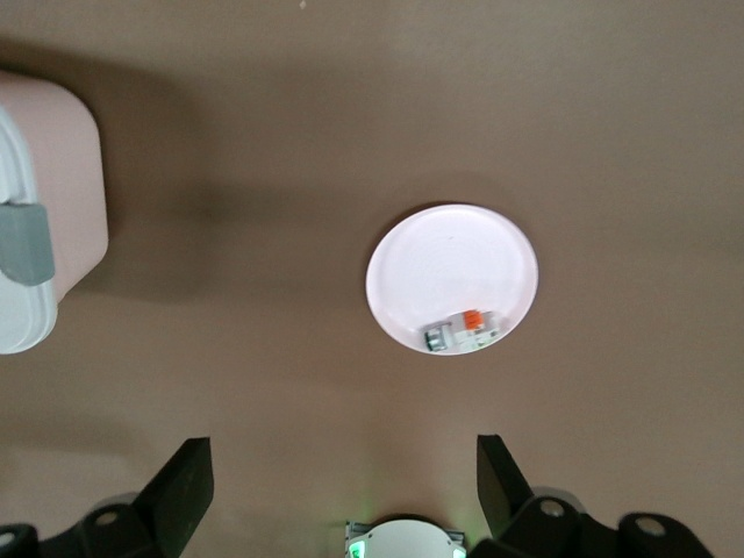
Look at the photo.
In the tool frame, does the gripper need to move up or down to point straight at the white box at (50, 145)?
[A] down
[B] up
[B] up
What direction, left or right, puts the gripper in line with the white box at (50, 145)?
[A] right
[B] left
[B] left
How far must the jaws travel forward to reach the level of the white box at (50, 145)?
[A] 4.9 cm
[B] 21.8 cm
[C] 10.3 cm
[B] 21.8 cm
